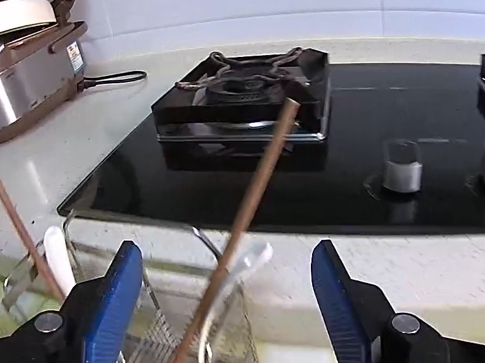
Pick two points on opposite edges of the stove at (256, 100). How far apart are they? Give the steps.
Real size ≈ 21.5 cm
Endpoints: (153, 106), (330, 96)
Apparent size = √((330 - 153)² + (106 - 96)²) = 177 px
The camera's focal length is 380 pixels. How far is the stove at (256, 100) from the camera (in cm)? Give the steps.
Depth = focal length · real size / apparent size = 380 · 21.5 / 177 = 46.2 cm
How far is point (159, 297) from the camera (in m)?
0.251
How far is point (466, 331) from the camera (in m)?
0.214
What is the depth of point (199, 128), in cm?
46.6
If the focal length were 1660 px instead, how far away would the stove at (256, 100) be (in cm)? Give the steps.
Depth = focal length · real size / apparent size = 1660 · 21.5 / 177 = 201.6 cm
